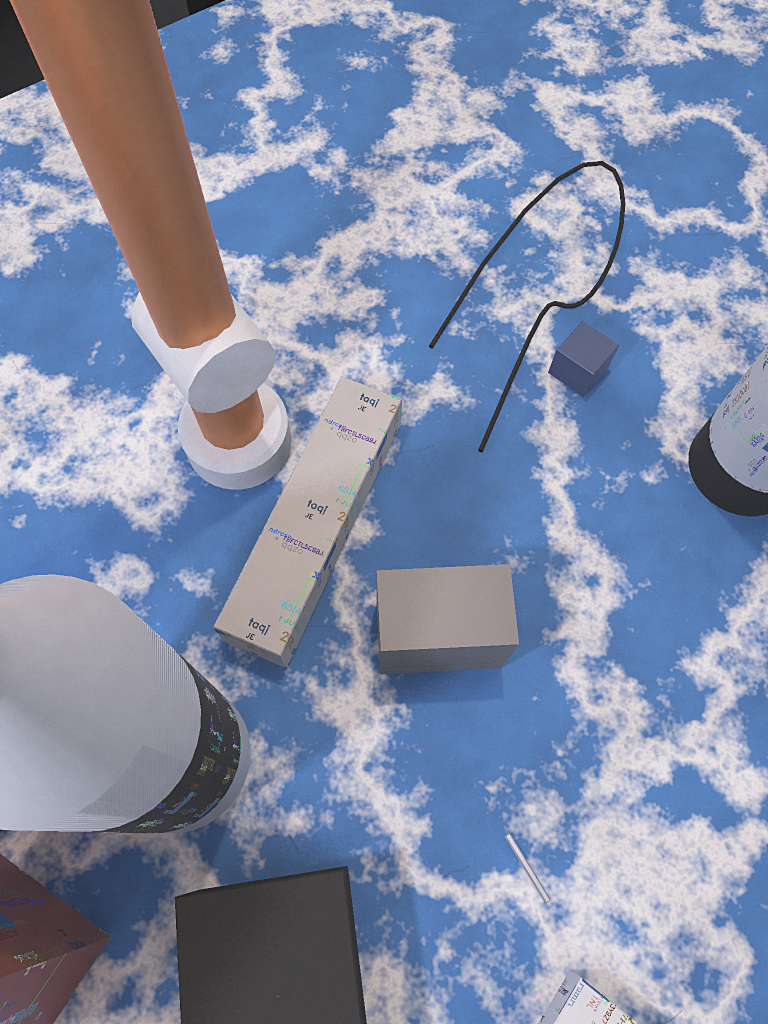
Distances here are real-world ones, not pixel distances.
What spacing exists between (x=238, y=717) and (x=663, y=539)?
0.993 feet

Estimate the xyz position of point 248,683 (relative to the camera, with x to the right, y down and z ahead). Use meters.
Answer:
(-0.086, 0.108, 0.521)

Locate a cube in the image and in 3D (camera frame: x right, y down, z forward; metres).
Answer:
[582,358], at (0.138, -0.107, 0.574)

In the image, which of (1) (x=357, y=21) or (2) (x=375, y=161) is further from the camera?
(1) (x=357, y=21)

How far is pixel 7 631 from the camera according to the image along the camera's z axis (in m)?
0.242

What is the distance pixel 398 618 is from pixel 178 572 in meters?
0.167

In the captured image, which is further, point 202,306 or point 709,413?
point 709,413

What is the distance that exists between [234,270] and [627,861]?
1.619ft

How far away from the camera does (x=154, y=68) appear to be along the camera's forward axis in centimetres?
28.8

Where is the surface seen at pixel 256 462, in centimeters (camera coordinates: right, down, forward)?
(-8.4, -3.2, 54.1)

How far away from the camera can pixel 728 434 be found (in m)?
0.516

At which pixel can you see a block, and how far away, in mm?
[445, 618], 466 mm

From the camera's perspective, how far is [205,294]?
396mm

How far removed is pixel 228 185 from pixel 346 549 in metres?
0.327

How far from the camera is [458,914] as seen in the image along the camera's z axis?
0.474m

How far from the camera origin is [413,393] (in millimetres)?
599

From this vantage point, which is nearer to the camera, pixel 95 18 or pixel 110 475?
pixel 95 18

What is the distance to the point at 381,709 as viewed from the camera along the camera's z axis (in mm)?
516

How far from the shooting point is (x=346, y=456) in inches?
21.17
